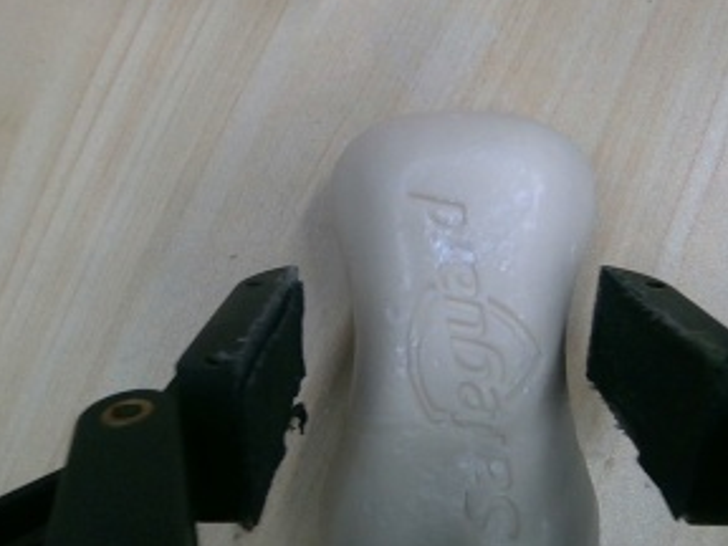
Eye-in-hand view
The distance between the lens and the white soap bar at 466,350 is 92 mm.
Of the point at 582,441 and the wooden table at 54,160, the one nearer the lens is the point at 582,441.
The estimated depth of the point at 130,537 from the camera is 50 mm.
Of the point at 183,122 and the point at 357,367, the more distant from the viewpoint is the point at 183,122.
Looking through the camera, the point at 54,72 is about 141 mm away.
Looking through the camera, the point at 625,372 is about 84 mm away.
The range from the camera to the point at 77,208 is 137 mm.
